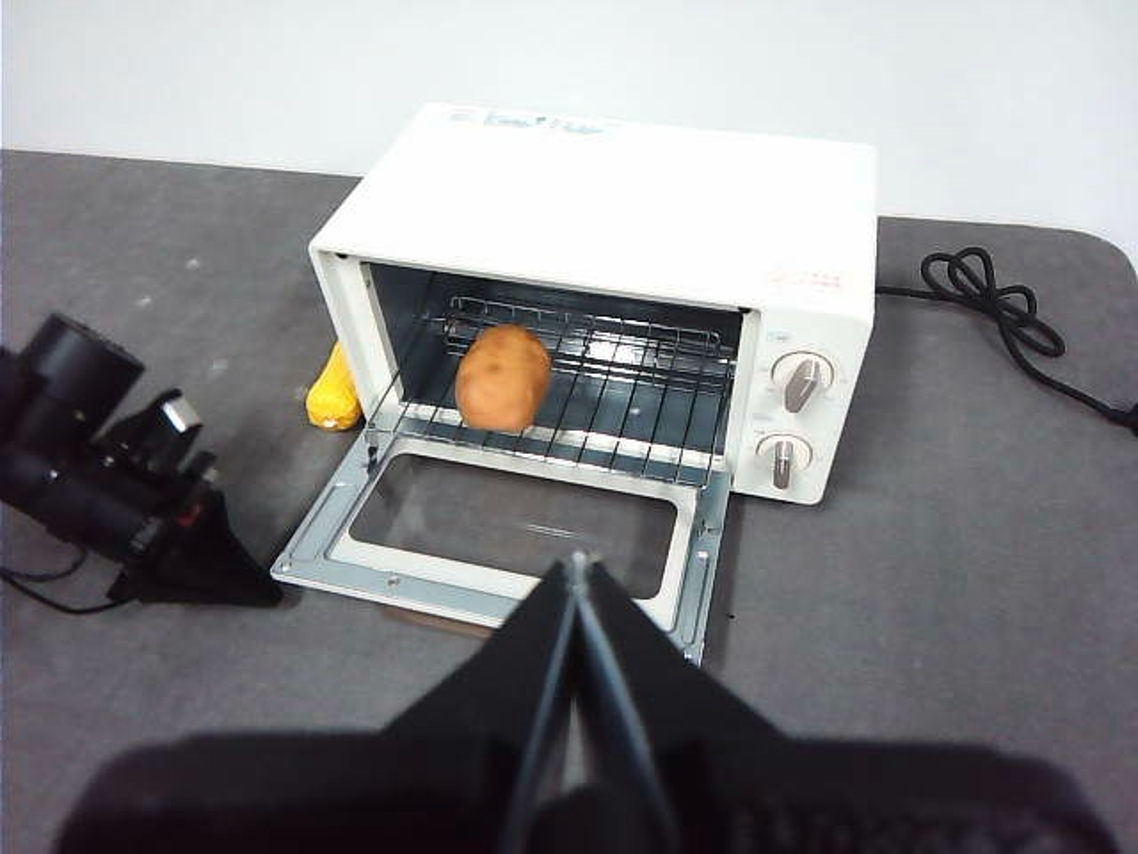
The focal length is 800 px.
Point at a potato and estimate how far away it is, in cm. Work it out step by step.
Location: (502, 378)
Edges: (490, 430), (516, 325)
Size in the image = sqrt((516 - 490)^2 + (430 - 325)^2) = 108 px
True size: about 7.7 cm
Distance = focal length * true size / size in the image = 800 * 7.7 / 108 = 57.0 cm
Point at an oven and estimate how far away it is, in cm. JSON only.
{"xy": [625, 177], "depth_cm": 56.8}
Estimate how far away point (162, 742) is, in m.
0.502
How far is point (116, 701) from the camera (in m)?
0.520
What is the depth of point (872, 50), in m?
0.758
